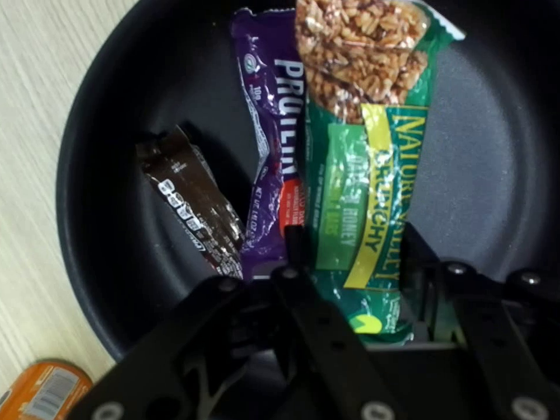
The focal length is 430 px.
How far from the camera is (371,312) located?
0.16 metres

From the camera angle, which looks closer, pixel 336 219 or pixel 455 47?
pixel 336 219

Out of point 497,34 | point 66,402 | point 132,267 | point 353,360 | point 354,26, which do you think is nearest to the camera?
point 353,360

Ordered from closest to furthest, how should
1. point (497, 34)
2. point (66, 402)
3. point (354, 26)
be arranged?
point (354, 26), point (497, 34), point (66, 402)

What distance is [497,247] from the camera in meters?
0.26

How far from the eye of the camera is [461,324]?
94 millimetres

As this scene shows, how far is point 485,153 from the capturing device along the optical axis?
0.814 feet

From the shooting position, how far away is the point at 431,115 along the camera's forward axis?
242 mm

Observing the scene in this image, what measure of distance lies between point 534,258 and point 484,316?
7.50 inches

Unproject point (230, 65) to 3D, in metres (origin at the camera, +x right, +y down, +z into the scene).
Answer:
(-0.027, -0.079, 0.233)

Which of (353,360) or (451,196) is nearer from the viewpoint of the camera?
(353,360)

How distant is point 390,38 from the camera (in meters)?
0.13

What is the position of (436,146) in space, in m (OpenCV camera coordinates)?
(0.091, -0.037, 0.248)

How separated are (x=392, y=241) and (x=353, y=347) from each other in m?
0.07

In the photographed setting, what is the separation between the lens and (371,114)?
139 millimetres

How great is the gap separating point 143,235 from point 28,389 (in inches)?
5.12

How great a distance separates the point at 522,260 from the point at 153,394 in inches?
9.72

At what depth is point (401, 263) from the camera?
15.4 cm

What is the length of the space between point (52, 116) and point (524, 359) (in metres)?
0.26

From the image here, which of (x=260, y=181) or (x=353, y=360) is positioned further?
(x=260, y=181)

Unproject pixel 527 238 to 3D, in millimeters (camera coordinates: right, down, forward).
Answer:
(147, 17, 256)

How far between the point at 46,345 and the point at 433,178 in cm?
28.4

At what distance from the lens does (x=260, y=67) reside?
0.21m
